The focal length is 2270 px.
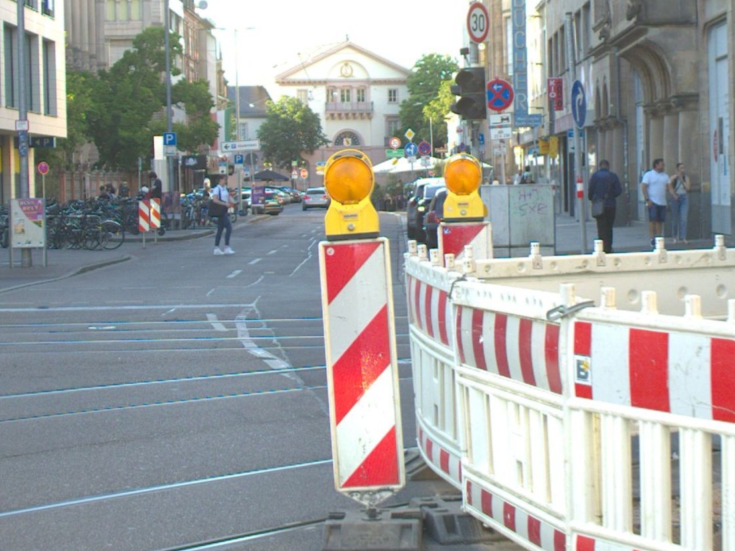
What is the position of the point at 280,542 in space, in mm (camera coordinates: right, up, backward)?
(-362, -1104, -9481)

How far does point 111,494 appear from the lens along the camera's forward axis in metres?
11.1

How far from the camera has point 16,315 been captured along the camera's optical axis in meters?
25.1

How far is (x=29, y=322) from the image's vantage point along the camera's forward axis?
929 inches

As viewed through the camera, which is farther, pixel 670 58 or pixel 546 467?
pixel 670 58

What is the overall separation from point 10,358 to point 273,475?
7.85 metres

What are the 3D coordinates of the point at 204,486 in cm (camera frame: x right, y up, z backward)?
(-79, -102, -1108)

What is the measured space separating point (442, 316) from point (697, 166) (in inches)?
1319

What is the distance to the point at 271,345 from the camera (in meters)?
19.8

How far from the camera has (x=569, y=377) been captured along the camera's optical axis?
8.03 m

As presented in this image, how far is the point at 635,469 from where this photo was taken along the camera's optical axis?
7357 millimetres

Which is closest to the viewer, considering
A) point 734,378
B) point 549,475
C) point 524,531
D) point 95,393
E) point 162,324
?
point 734,378

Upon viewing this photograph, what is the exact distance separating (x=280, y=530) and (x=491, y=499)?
0.97 metres

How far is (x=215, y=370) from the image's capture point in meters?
17.6

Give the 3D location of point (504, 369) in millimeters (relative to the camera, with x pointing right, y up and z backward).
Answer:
(543, -371, -9057)

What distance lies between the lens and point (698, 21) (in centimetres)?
4613

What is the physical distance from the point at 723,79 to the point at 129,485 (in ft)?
117

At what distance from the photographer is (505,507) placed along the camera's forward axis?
30.0 ft

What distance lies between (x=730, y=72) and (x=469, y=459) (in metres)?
36.4

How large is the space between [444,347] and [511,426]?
2.11 meters

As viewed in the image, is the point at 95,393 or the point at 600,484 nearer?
the point at 600,484

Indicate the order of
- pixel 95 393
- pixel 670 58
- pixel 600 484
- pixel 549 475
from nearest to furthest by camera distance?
pixel 600 484
pixel 549 475
pixel 95 393
pixel 670 58
